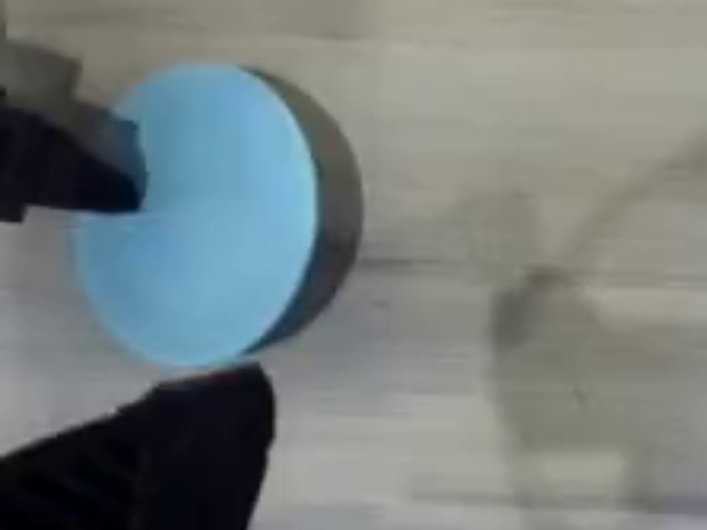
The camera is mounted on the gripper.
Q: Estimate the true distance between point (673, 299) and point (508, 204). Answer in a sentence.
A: From point (673, 299) to point (508, 204) it is 0.07 m.
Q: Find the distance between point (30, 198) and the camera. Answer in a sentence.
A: Relative to the camera, point (30, 198) sits at a depth of 0.42 m.
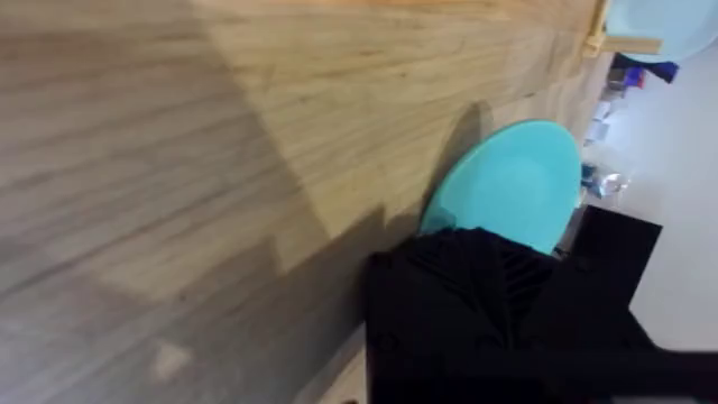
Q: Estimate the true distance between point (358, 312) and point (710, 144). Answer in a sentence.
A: From point (358, 312) to point (710, 144) it is 2.36 m.
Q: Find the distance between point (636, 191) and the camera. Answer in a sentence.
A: Relative to the camera, point (636, 191) sits at a depth of 2.07 m.
